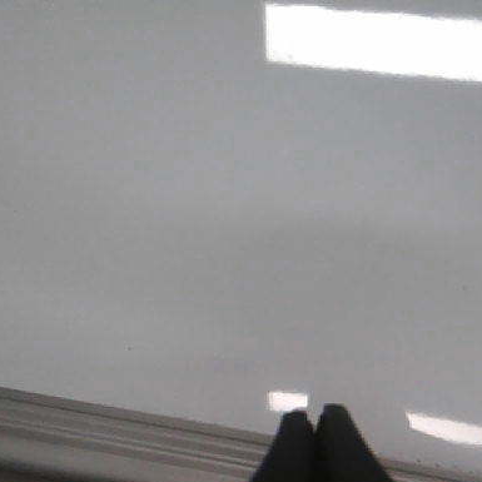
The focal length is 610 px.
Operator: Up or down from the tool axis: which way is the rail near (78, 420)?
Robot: Move the gripper down.
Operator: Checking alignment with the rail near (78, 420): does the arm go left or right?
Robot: I'd say left.
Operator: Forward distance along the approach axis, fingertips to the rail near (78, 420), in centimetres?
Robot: Something like 11.4 cm.
